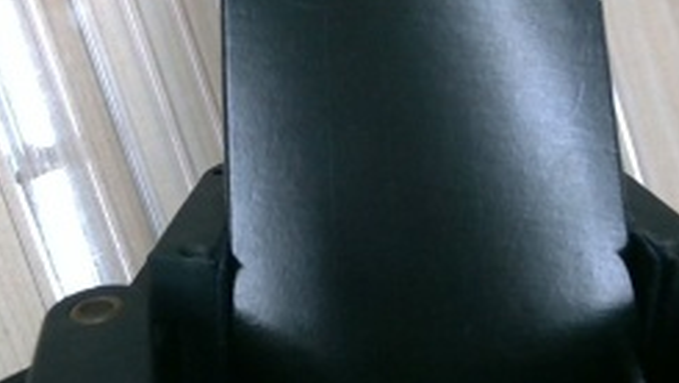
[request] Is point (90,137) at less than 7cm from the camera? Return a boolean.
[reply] False
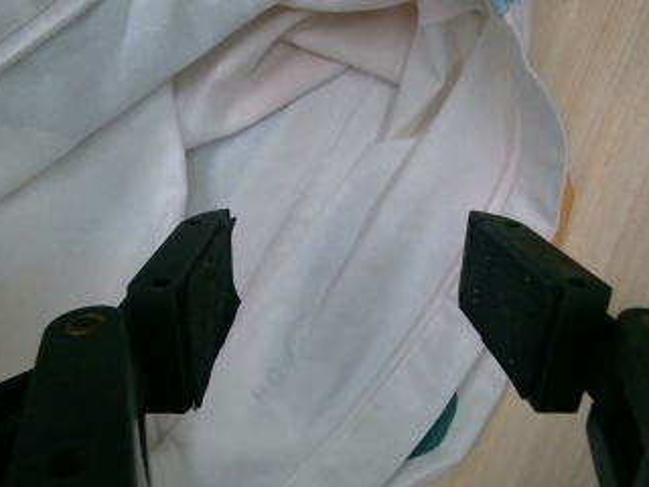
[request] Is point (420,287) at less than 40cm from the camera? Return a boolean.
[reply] True
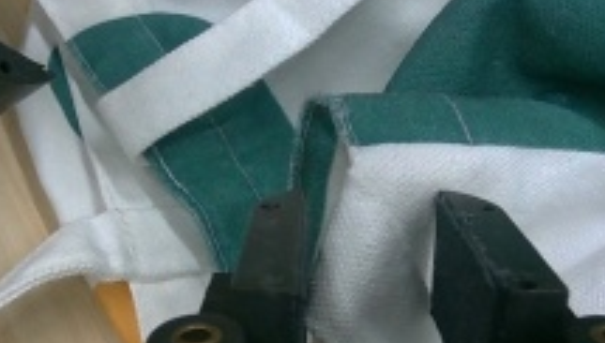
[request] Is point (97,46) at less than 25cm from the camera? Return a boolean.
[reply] True
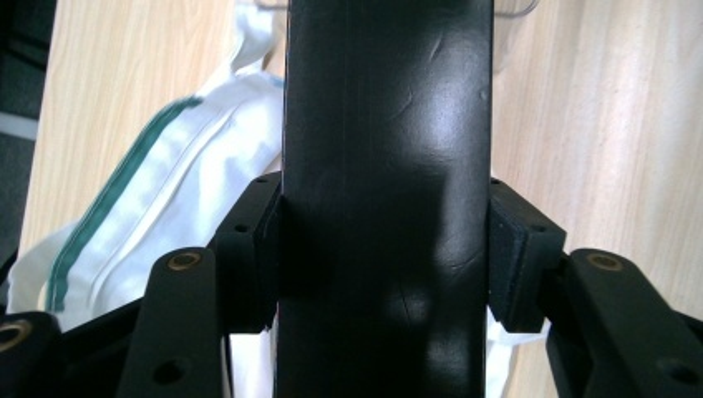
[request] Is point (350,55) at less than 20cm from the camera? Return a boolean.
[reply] True
